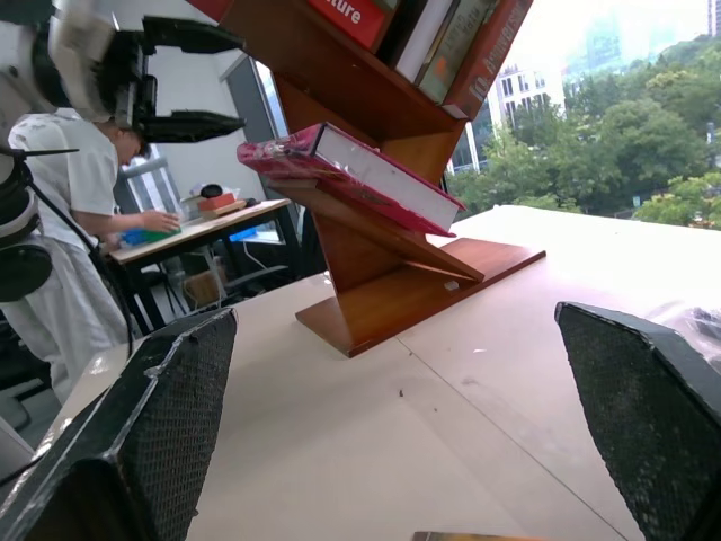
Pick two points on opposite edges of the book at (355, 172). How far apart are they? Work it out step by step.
Real size ≈ 18.7 cm
Edges: (263, 143), (463, 207)
Size in the image = √((463 − 263)² + (207 − 143)²) = 210 px
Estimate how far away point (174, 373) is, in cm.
7.0
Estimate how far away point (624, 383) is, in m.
0.08
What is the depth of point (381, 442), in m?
0.32
